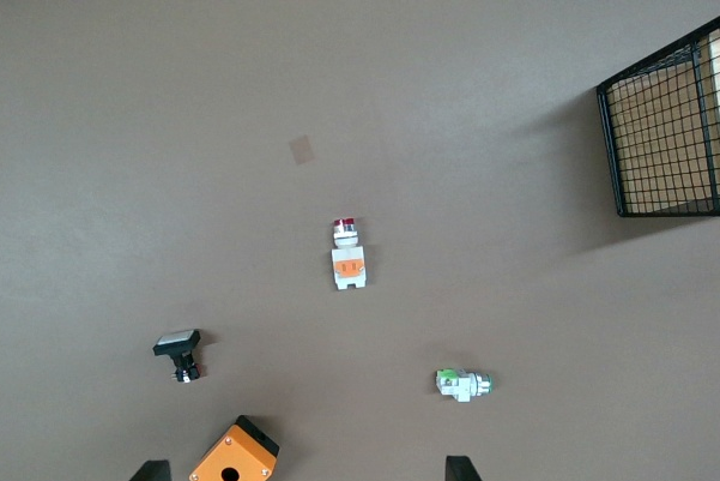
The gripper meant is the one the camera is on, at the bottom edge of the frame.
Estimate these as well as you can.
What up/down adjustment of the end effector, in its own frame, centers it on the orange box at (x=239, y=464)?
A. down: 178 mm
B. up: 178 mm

A

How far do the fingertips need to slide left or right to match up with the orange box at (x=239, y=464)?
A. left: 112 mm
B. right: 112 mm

A

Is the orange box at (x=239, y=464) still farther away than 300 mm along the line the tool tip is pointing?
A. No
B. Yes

B

